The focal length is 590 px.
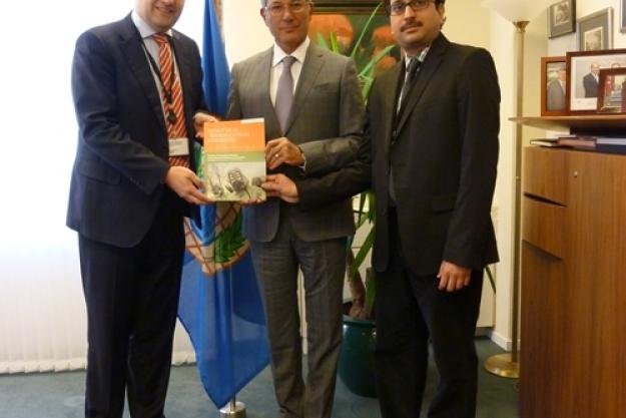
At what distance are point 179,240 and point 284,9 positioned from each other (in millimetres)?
871

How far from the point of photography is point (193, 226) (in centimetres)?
244

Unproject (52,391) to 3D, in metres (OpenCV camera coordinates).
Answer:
(-1.25, 0.87, 2.83)

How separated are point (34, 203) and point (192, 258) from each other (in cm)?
103

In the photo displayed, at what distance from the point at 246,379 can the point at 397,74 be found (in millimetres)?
1408

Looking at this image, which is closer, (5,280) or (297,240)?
(297,240)

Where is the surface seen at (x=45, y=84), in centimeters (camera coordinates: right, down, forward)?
(-129, -60, 285)

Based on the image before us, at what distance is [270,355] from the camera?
2143 mm

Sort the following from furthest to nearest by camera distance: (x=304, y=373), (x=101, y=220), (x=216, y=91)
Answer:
(x=304, y=373), (x=216, y=91), (x=101, y=220)

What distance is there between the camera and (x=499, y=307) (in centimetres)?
334

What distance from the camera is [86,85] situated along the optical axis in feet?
6.02

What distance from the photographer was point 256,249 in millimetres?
2096

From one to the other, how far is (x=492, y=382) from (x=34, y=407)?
7.01 ft

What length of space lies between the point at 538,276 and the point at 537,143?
1.53 ft

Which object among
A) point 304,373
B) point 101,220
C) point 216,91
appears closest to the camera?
point 101,220

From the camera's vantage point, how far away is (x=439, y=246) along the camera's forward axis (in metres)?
1.79

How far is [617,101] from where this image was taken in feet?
5.75

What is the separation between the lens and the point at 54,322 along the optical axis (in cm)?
305

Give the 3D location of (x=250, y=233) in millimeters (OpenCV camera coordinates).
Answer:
(-219, 85, 2084)

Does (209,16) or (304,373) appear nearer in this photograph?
(209,16)

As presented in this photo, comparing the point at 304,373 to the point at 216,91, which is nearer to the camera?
the point at 216,91

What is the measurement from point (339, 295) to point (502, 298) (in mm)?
1603

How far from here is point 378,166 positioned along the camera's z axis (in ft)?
6.31
